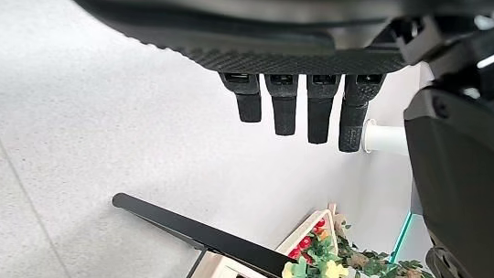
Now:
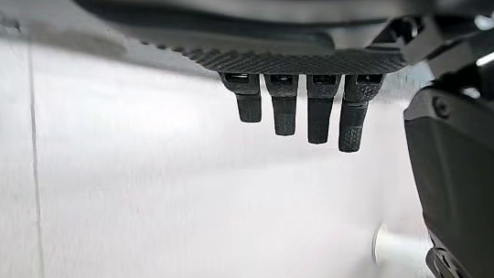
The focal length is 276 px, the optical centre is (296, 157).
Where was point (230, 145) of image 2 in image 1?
hidden
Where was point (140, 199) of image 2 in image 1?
[101, 97]
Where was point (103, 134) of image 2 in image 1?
[31, 21]
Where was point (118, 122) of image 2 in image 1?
[44, 4]
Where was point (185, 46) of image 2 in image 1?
on the gripper
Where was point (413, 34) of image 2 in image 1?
on the gripper
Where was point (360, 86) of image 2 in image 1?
on the gripper
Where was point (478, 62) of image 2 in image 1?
on the gripper
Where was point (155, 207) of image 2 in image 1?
[122, 104]
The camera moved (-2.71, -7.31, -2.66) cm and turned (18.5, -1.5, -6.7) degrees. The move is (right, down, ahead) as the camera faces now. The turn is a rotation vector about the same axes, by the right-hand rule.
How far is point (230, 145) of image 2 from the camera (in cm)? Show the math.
Match in image 1: hidden, so can't triangulate
Depth ≈ 81.8 cm
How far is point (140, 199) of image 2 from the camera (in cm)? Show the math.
Match in image 1: (101, 97)
Lens distortion: small
Corrected for the turn = (101, 97) rotated by (-18.5, 1.5, 6.7) degrees = (120, 166)
Disparity in y = 166 - 199 = -33 px
Pixels from centre = 166 - 157 = 9 px
Depth = (focal length · move down - pixels from centre · move ahead) / disparity = (276 · (-7.31) - 9 · (-2.66)) / (-33) = (-2017.56 - (-23.94)) / (-33) = -1993.62 / (-33) = 60.4 cm
